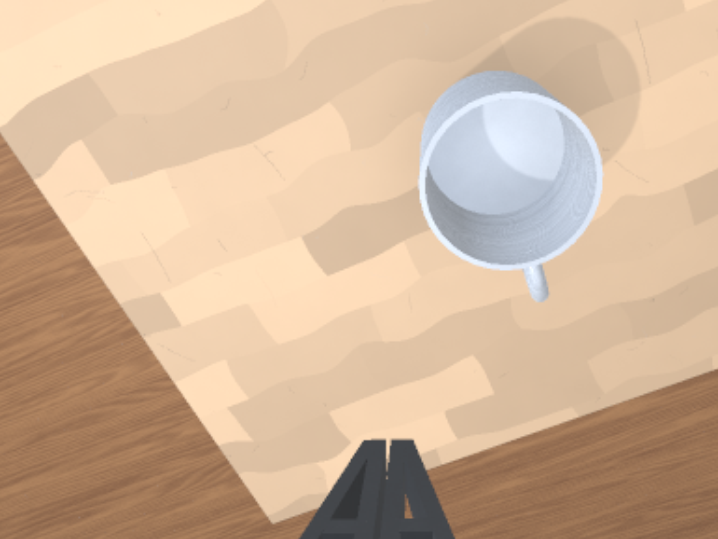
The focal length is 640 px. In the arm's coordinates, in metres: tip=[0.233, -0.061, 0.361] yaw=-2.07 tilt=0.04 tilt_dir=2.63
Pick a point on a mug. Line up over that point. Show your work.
Mug: at (508, 174)
Spot straight below the gripper: (415, 143)
Offset right in the image ≈ 0.056 m
Offset up in the image ≈ -0.019 m
Image right, in the arm's axes = (cos(yaw), sin(yaw)) = (cos(-2.07), sin(-2.07)) = (-0.479, -0.878)
Image up, in the arm's axes = (-sin(yaw), cos(yaw)) = (0.878, -0.479)
Move = offset right · image right + offset up · image up = 0.056 · (-0.479, -0.878) + (-0.019) · (0.878, -0.479) = (-0.044, -0.040) m
Target = tip + move = (0.233, -0.061) + (-0.044, -0.040) = (0.189, -0.101) m
Length of the move = √((-0.044)² + (-0.040)²) = 0.059 m
Lined up before the move (within 0.02 m)? 0.059 ≥ 0.02, so no
